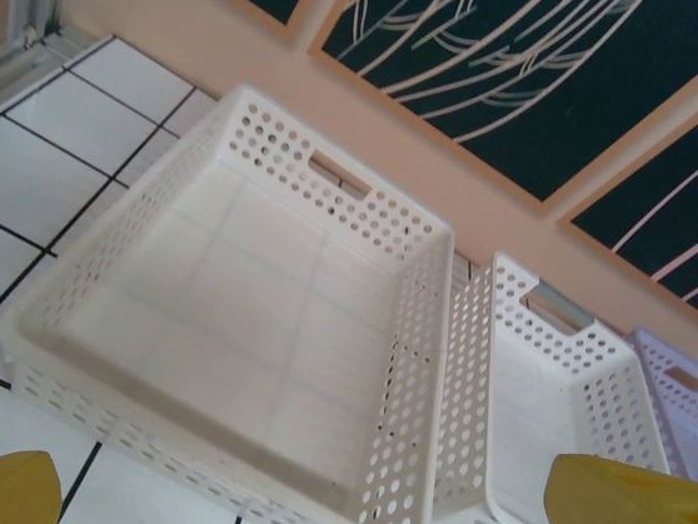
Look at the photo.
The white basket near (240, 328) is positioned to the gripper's left.
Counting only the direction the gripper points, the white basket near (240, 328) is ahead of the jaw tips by 0.275 m.
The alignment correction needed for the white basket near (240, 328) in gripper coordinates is 0.047 m to the left and 0.126 m down.
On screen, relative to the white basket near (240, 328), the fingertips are lower.
